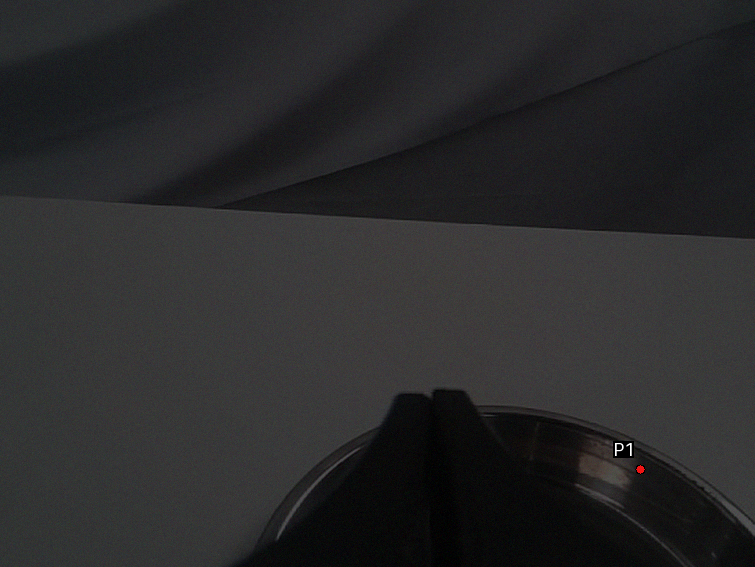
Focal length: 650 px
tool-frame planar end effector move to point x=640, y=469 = Right 10.4 cm; down 12.2 cm.
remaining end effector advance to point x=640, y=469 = 17.0 cm.
